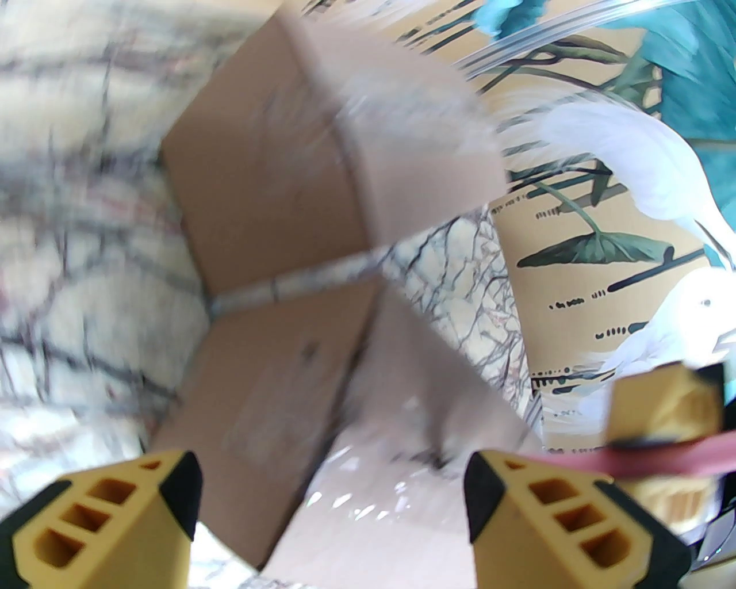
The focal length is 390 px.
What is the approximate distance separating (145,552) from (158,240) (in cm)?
24.1

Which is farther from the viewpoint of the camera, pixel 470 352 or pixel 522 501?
pixel 470 352

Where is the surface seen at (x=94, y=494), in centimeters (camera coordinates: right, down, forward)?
(-5.3, 4.6, 6.1)

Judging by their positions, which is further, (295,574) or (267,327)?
(267,327)

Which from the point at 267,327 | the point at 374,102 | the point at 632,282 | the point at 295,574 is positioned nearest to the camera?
the point at 295,574

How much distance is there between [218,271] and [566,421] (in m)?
0.828

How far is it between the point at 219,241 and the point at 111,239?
8.1cm

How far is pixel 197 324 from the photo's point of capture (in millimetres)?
270

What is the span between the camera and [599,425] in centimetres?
65.3

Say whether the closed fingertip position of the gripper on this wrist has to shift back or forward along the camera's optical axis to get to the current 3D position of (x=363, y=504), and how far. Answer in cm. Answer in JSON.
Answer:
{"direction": "forward", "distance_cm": 3.1}

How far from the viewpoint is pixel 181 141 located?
240 millimetres

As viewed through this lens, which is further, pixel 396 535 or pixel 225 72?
pixel 225 72

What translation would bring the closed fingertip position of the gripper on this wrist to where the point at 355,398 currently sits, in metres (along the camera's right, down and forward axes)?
(0.013, -0.004, 0.042)

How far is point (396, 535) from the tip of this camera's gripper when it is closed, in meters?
0.077

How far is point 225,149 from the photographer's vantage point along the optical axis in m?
0.210

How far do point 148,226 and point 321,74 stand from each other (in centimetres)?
17.4

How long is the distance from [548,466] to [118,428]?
0.245 metres

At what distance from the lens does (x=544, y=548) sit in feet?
0.156

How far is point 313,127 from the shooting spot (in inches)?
6.50

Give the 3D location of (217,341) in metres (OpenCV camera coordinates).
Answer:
(-0.080, 0.040, 0.253)

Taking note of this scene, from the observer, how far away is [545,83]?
603 millimetres

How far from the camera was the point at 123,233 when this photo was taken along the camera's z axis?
24.2 centimetres

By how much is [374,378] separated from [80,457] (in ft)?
0.659

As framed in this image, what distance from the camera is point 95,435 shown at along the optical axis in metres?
0.198

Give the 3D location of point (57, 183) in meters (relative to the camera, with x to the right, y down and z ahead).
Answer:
(-0.196, -0.070, 0.209)

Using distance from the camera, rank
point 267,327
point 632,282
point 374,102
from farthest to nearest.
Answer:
point 632,282 > point 267,327 > point 374,102

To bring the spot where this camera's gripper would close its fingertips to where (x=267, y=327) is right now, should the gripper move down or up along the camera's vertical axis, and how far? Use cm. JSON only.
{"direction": "up", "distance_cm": 2.1}
